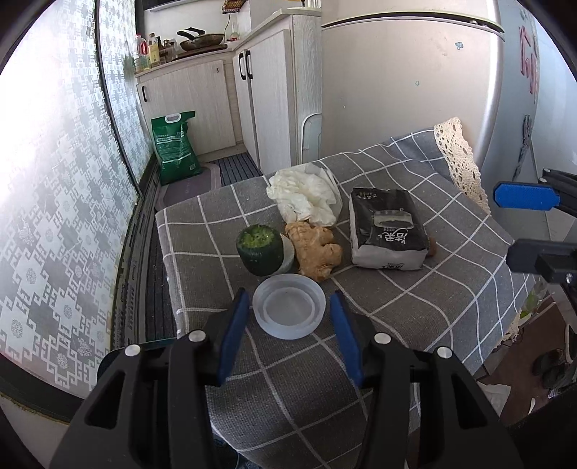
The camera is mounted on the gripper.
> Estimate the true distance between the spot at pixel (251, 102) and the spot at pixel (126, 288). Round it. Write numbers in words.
Eighty-seven centimetres
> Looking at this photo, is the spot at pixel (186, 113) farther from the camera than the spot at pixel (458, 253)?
Yes
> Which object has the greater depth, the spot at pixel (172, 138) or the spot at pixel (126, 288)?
The spot at pixel (172, 138)
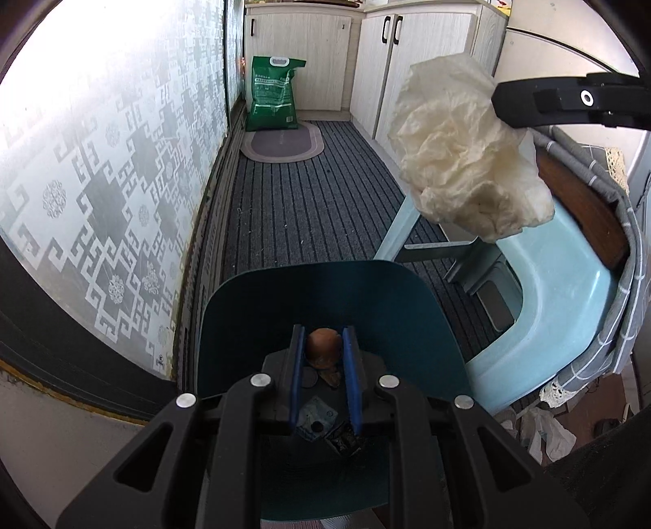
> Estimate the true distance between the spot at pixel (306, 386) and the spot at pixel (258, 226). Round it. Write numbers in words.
Forty-five centimetres
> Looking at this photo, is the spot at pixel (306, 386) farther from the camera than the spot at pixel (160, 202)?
Yes
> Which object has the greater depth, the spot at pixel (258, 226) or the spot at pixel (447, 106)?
The spot at pixel (258, 226)
